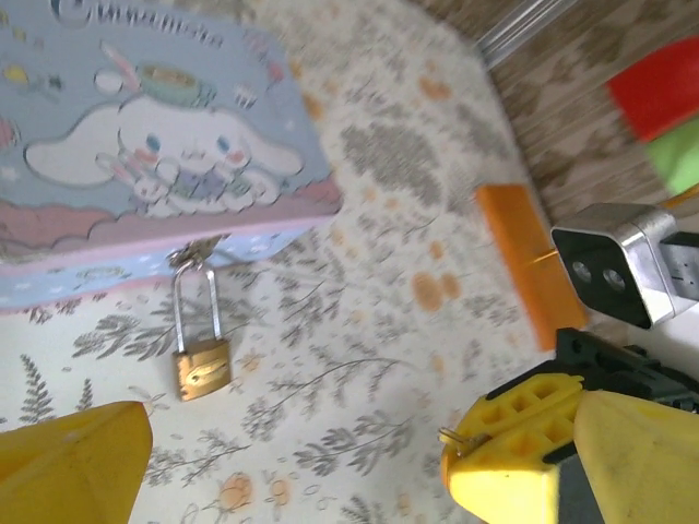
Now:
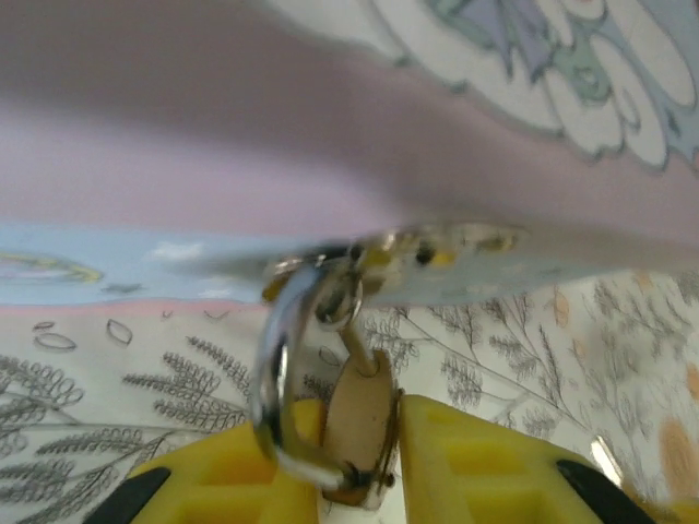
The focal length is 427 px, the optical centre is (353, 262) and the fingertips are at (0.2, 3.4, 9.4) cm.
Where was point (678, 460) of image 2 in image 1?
[426, 291]
